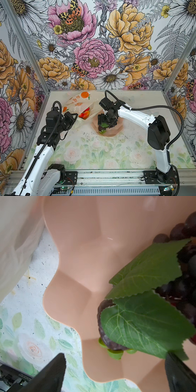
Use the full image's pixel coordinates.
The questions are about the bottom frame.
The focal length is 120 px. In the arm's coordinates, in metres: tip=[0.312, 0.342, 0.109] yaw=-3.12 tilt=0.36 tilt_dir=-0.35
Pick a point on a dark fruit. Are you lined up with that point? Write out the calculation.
Dark fruit: at (105, 338)
Where the gripper would land: (120, 342)
Error right in the image ≈ -0.018 m
Error up in the image ≈ -0.006 m (measured in the arm's xy plane; from this camera angle, the point appears above the landing spot)
Image right, in the arm's axes = (cos(yaw), sin(yaw)) = (cos(-3.12), sin(-3.12)) = (-1.000, -0.022)
Image up, in the arm's axes = (-sin(yaw), cos(yaw)) = (0.022, -1.000)
Move = error right × image right + error up × image up = -0.018 × (-1.000, -0.022) + (-0.006) × (0.022, -1.000) = (0.018, 0.006) m
New position = tip + move = (0.312, 0.342) + (0.018, 0.006) = (0.330, 0.348) m
Distance to move = √(0.018² + 0.006²) = 0.019 m
Lined up (within 0.02 m)? 0.019 < 0.02, so yes
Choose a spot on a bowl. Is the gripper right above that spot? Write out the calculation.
Bowl: at (81, 242)
Where the gripper would land: (120, 342)
Error right in the image ≈ -0.054 m
Error up in the image ≈ 0.081 m
Image right, in the arm's axes = (cos(yaw), sin(yaw)) = (cos(-3.12), sin(-3.12)) = (-1.000, -0.022)
Image up, in the arm's axes = (-sin(yaw), cos(yaw)) = (0.022, -1.000)
Move = error right × image right + error up × image up = -0.054 × (-1.000, -0.022) + 0.081 × (0.022, -1.000) = (0.056, -0.080) m
New position = tip + move = (0.312, 0.342) + (0.056, -0.080) = (0.368, 0.262) m
Distance to move = √(0.056² + (-0.080)²) = 0.098 m
Lined up (within 0.02 m)? 0.098 ≥ 0.02, so no
